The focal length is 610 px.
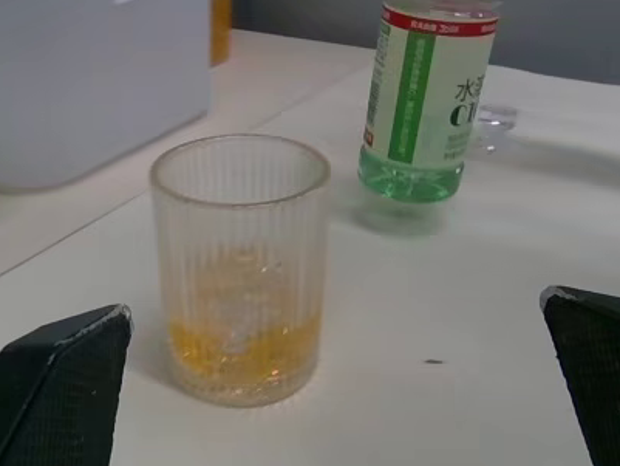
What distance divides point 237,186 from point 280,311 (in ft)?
0.20

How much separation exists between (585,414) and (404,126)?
0.897 ft

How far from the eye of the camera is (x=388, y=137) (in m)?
0.36

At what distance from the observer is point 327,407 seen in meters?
0.25

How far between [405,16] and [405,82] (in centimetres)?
3.4

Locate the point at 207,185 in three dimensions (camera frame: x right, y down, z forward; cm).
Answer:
(-4.3, -2.0, 25.4)

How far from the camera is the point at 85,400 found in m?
0.08

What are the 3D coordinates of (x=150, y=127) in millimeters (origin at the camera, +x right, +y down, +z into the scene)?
(-123, -81, 469)

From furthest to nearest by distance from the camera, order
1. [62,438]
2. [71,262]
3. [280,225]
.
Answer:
[71,262]
[280,225]
[62,438]

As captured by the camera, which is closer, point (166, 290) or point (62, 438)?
point (62, 438)

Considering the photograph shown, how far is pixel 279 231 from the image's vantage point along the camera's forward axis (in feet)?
0.70

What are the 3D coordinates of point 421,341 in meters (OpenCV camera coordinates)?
(0.053, 0.052, 0.291)

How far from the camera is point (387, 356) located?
281mm

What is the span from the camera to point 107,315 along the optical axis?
91mm

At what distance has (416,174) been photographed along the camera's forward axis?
0.36m

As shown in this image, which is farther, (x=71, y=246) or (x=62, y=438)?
(x=71, y=246)

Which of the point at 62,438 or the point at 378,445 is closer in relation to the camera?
the point at 62,438

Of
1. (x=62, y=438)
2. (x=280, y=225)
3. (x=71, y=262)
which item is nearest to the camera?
(x=62, y=438)

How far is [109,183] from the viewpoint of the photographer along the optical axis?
1.422ft

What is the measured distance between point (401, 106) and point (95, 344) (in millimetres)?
288

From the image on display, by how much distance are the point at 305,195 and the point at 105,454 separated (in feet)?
0.46

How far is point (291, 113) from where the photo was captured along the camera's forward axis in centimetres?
56.1

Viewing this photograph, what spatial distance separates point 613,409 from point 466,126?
0.29m
